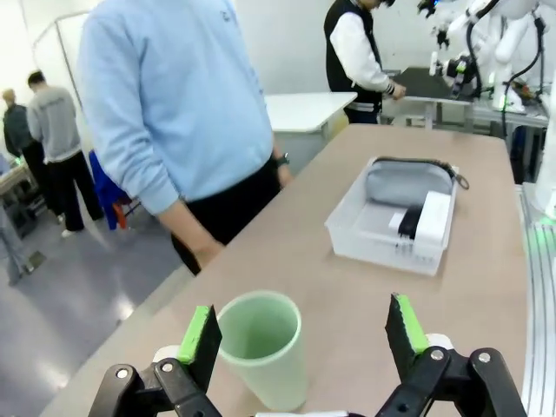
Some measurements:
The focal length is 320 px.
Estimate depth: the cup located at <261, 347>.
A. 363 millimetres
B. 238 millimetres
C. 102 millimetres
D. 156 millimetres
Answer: A
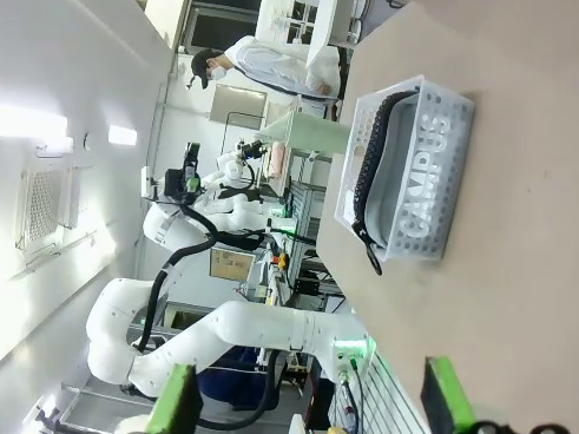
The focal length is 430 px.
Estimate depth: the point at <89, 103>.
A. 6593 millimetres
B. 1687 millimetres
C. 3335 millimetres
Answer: C
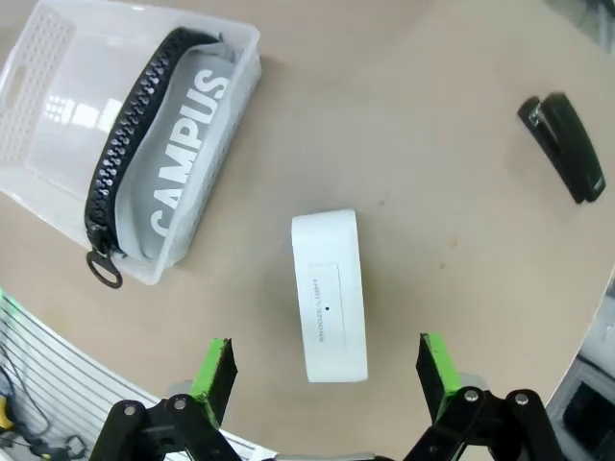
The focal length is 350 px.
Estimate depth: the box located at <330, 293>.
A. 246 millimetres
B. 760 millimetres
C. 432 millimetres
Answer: A
